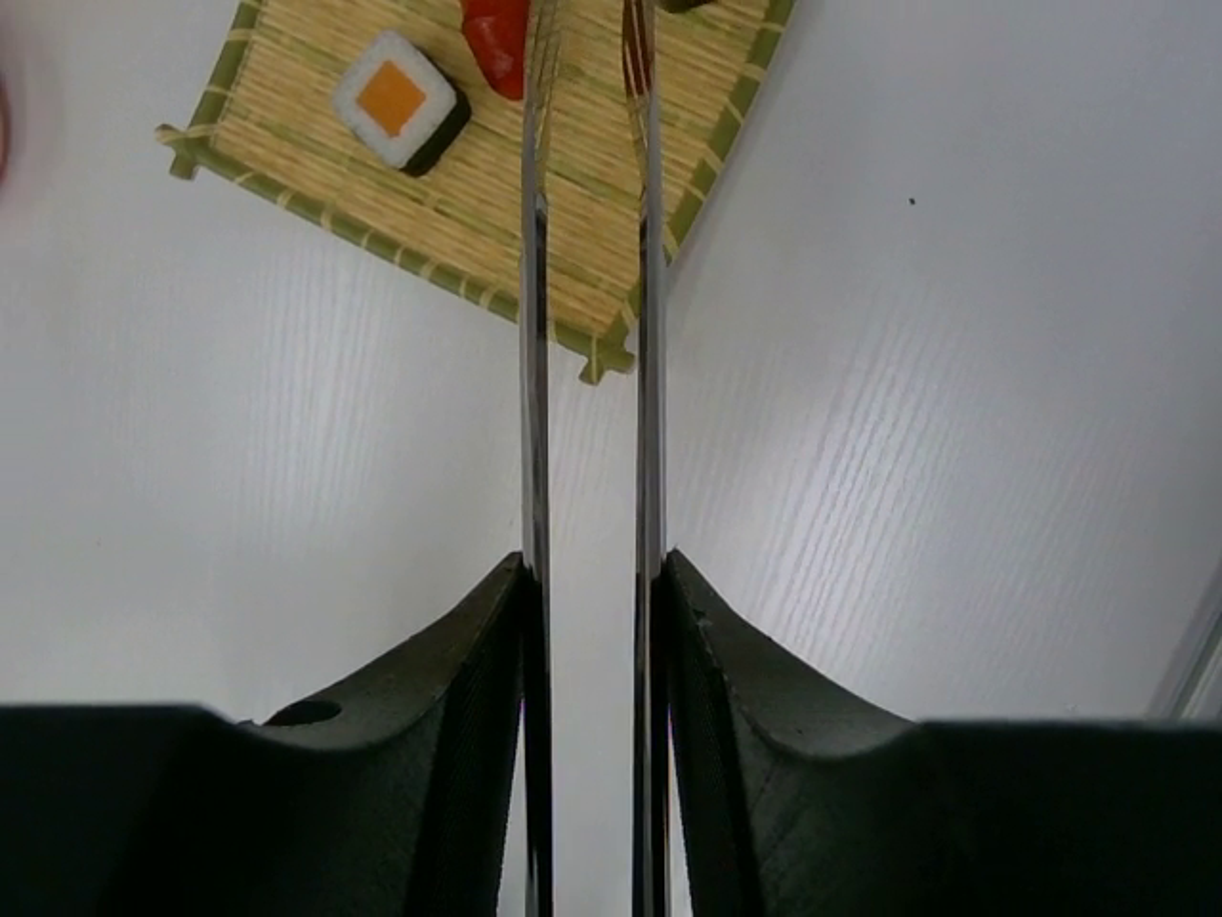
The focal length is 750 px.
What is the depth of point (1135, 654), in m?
0.297
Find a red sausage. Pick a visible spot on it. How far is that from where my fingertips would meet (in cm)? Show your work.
Where the fingertips would meet: pixel (591, 566), depth ≈ 14.9 cm
Red sausage: pixel (499, 48), depth ≈ 27.3 cm
Ahead = object depth − fingertip depth = 27.3 − 14.9 = 12.4 cm
Right of the fingertips ≈ -3.7 cm
Down from the fingertips ≈ -17.3 cm
Straight-line distance = √(ahead² + right² + down²) = √(12.4² + (-3.7)² + (-17.3)²) = 21.6 cm
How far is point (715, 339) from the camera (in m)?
0.306
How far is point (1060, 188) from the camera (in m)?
0.269
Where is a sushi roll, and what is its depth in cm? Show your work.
Location: (392, 96)
Edges: (366, 144), (436, 67)
Span in pixels = √((436 − 366)² + (144 − 67)²) = 104 px
True span ≈ 4.0 cm
Distance from the camera = focal length × true span / span in pixels = 750 × 4.0 / 104 = 28.8 cm
